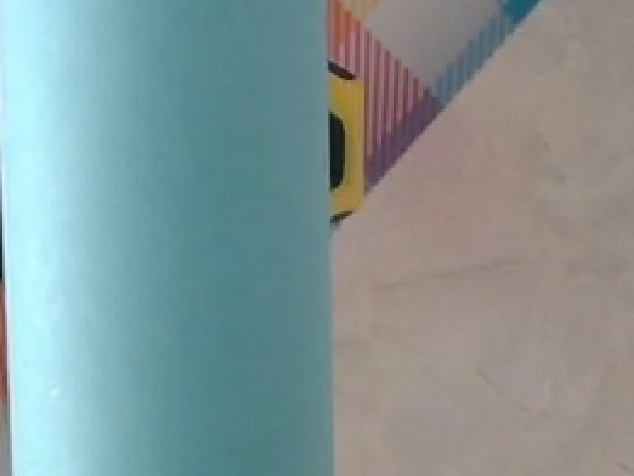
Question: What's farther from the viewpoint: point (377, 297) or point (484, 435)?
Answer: Point (377, 297)

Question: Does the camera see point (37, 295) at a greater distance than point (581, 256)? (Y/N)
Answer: N

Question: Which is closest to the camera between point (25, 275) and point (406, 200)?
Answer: Point (25, 275)

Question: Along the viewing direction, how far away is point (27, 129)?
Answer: About 0.059 meters

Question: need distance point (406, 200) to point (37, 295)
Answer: About 0.686 meters

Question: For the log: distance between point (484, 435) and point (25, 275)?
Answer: About 0.517 meters

